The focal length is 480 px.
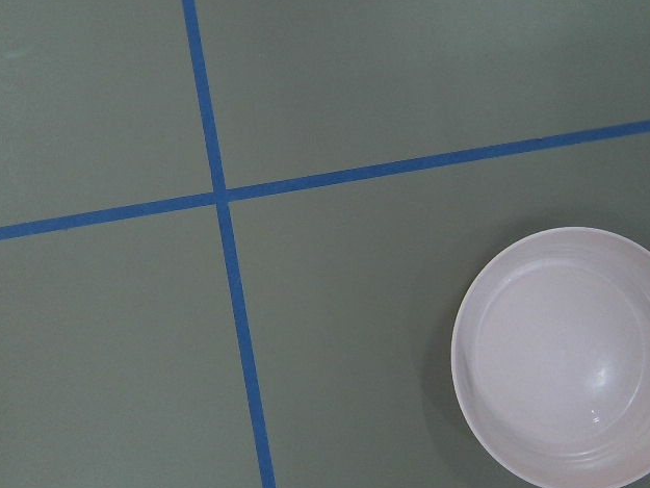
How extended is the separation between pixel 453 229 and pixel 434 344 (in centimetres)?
9.4

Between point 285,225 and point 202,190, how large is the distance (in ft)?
0.234

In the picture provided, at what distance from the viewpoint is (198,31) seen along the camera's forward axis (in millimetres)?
395

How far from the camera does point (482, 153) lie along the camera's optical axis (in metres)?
0.398

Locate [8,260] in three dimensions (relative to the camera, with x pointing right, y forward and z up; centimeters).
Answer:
(-24.4, 37.1, -1.3)

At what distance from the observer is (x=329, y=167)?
1.283 ft

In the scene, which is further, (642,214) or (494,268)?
(642,214)

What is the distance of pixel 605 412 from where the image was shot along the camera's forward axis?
0.381 meters

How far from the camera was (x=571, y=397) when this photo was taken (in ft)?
1.250

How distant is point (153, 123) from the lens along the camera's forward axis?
0.386 meters

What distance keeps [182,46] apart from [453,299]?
0.300 m

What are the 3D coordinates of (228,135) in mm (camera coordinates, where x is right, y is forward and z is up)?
(-78, 389, 87)

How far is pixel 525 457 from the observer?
0.368 metres

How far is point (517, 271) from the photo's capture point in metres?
0.382

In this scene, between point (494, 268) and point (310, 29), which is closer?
point (494, 268)

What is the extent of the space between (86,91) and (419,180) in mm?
276

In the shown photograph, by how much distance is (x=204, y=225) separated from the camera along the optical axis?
1.252 feet

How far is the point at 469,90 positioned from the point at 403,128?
2.59 inches

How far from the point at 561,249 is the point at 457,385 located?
0.136 metres

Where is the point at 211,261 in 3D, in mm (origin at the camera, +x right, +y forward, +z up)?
(-89, 380, -14)
